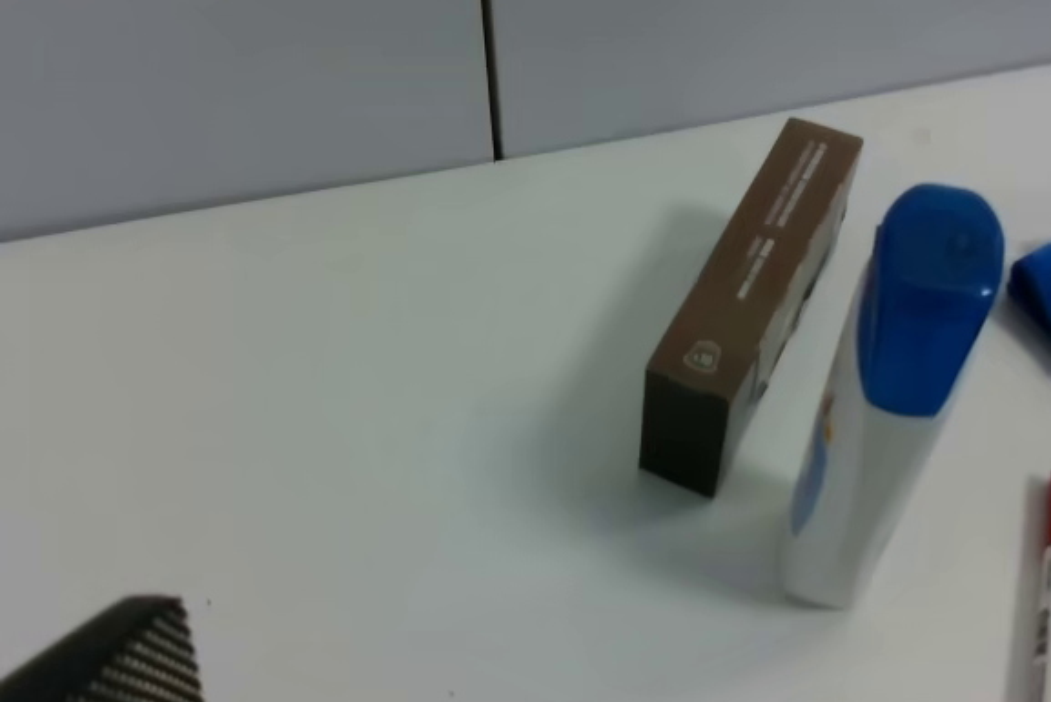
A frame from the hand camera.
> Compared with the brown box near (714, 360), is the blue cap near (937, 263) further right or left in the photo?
right
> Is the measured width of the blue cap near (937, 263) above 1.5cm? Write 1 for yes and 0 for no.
1
